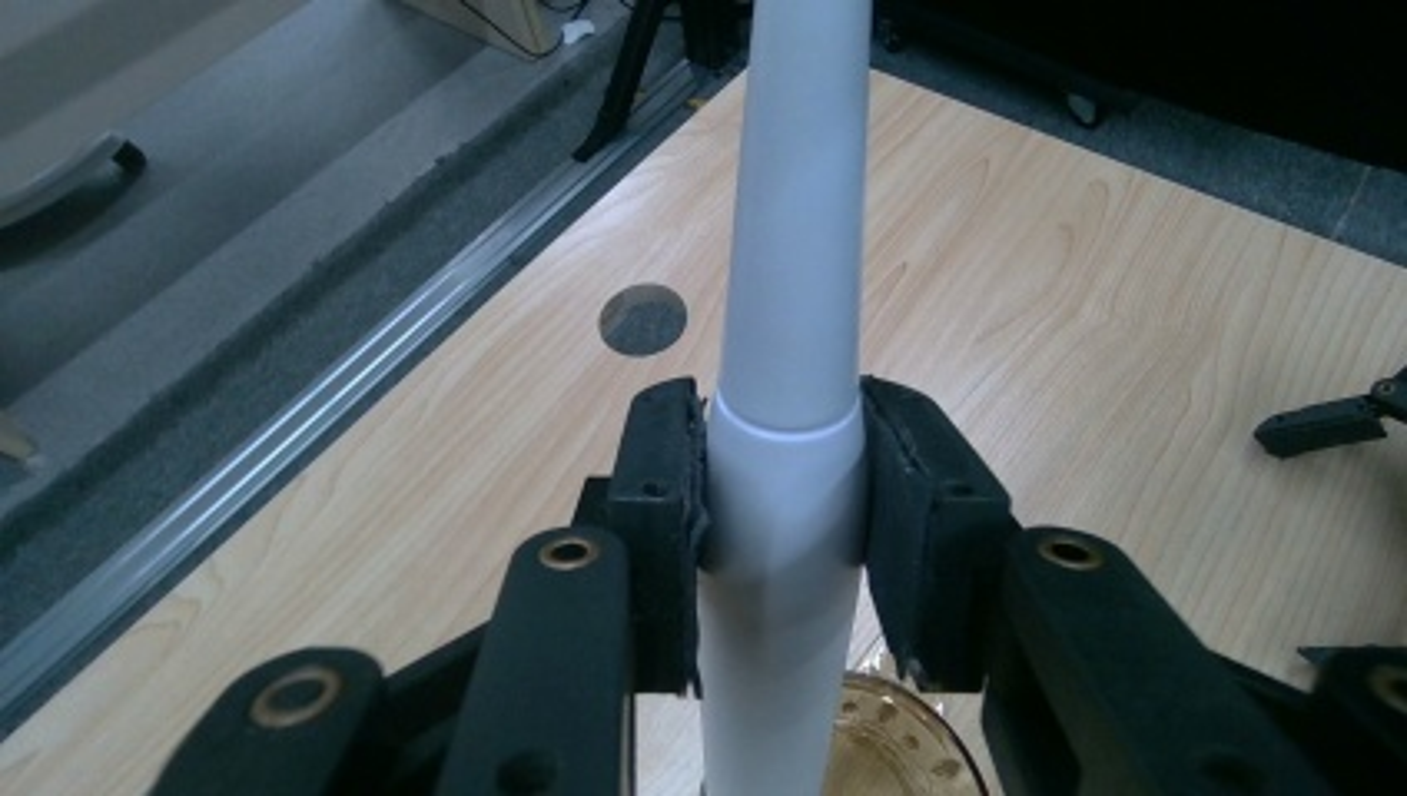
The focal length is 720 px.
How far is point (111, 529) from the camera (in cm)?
105.1
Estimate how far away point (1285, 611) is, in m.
0.290
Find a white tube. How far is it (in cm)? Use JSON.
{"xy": [778, 585], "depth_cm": 9.6}
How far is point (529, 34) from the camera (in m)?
1.420
